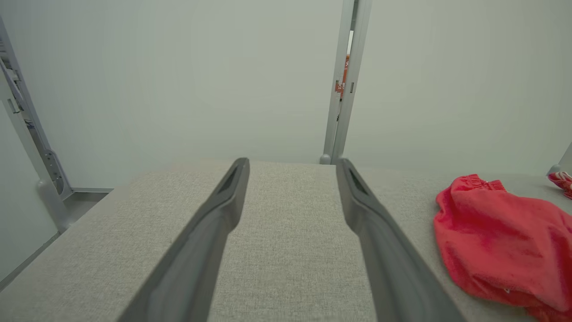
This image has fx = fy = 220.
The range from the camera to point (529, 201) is 10.2 in.
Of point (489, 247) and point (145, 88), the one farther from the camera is point (145, 88).
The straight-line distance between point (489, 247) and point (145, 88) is 33.2 in.
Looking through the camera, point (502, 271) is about 7.5 in away.
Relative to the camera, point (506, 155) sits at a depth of 31.9 in.
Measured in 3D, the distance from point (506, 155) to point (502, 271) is 35.6 in.
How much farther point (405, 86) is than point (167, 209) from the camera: 14.7 in.
